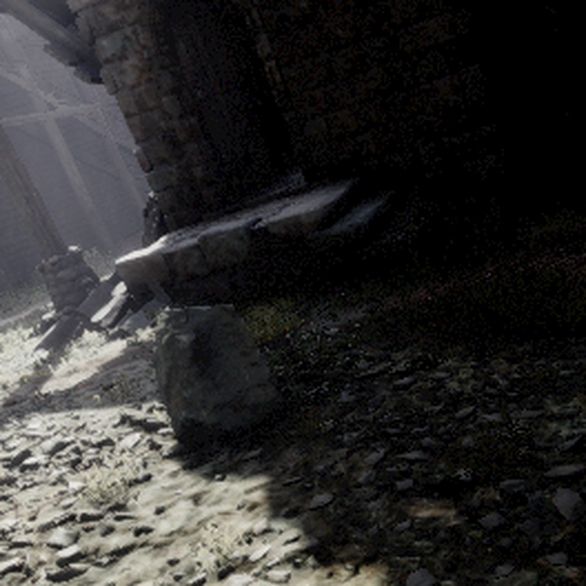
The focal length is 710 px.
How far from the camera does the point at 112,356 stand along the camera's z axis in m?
9.46

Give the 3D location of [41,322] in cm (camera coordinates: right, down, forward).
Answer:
(-401, 60, 1283)

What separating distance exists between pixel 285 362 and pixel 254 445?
1.65 metres

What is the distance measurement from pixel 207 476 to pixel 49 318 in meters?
8.88

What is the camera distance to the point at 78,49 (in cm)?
1343

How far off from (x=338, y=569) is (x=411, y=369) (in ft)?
7.60

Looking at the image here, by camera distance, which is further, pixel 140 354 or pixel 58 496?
pixel 140 354

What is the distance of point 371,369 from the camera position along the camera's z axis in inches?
226

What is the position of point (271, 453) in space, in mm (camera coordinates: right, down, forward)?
(-116, 1072, 4669)

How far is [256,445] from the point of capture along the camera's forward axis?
16.1ft

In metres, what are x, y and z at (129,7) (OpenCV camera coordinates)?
(-2.37, -4.34, 12.35)

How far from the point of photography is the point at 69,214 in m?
29.2

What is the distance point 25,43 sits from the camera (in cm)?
2938

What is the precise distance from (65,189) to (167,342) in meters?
25.3

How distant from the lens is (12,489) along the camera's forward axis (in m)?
5.51

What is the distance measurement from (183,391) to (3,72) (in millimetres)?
23063

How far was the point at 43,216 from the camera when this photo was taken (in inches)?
503

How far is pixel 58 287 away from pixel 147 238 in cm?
198

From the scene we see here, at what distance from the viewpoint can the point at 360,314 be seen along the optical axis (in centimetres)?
774
